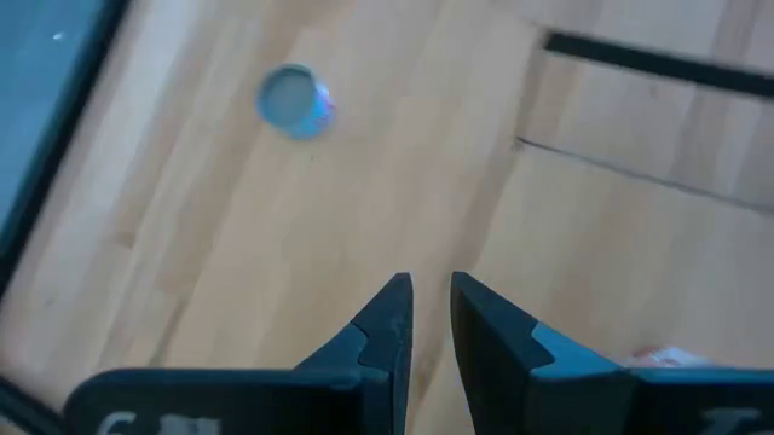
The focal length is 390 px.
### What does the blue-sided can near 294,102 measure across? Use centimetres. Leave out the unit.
7.7

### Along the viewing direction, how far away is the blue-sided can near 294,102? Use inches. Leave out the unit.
15.0

